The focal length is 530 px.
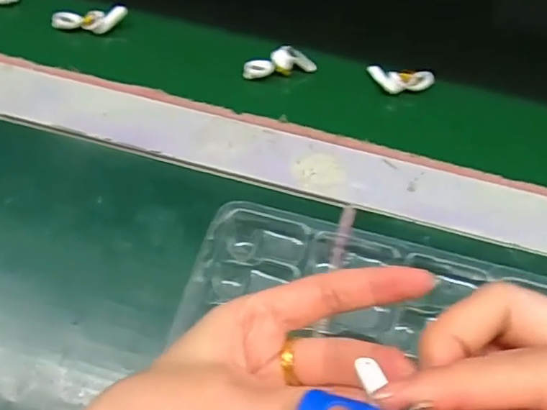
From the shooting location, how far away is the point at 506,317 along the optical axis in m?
0.165

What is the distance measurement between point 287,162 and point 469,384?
21.4cm

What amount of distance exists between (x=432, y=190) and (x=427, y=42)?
763mm

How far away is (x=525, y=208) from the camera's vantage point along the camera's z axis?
323 mm

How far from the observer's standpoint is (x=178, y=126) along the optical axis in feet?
1.141

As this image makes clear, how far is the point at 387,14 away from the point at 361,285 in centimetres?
90.3

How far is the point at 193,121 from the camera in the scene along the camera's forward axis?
0.351m

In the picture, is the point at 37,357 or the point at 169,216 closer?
the point at 37,357

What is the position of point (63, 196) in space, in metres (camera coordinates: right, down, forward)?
(-0.127, -0.005, 0.321)

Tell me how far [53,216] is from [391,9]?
0.851 m

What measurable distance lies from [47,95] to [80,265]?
0.417 ft

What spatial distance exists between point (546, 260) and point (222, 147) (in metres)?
0.207

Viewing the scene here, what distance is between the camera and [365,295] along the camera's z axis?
0.203 m

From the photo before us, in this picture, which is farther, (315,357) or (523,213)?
(523,213)

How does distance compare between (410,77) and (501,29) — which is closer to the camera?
(410,77)

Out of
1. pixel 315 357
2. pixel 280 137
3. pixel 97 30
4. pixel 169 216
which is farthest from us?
pixel 97 30

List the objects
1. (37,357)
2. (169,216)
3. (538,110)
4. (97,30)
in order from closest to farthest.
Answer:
(37,357)
(169,216)
(97,30)
(538,110)

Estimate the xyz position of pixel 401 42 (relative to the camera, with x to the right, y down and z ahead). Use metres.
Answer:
(0.245, -0.310, 1.012)

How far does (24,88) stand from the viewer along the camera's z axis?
35.6 cm

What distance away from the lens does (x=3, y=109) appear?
0.351 m

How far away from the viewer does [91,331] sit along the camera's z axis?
28.4 centimetres

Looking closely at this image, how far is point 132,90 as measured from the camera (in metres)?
0.360

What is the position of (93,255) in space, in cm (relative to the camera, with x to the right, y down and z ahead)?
(-10.3, 2.9, 30.4)
